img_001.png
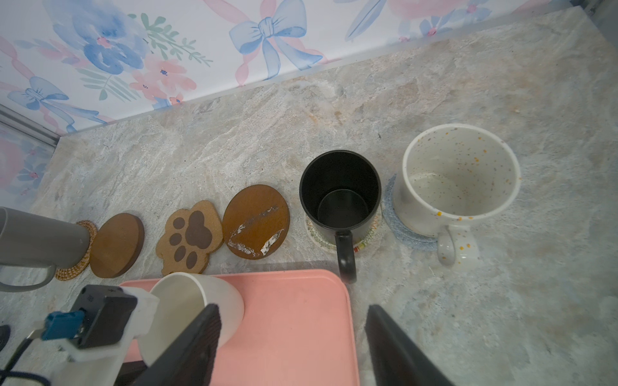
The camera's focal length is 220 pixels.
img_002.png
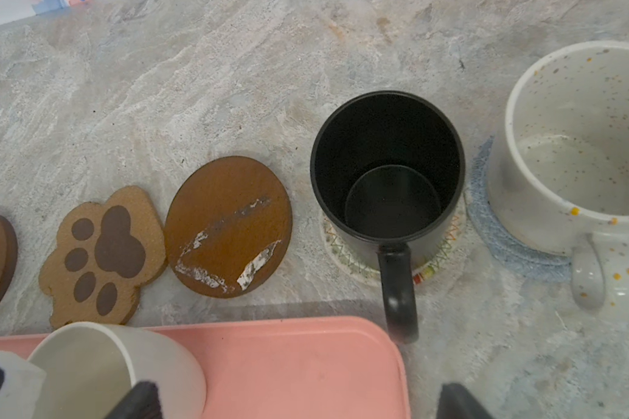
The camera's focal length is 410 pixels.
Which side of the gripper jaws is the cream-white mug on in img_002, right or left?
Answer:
right
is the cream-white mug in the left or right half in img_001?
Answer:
right
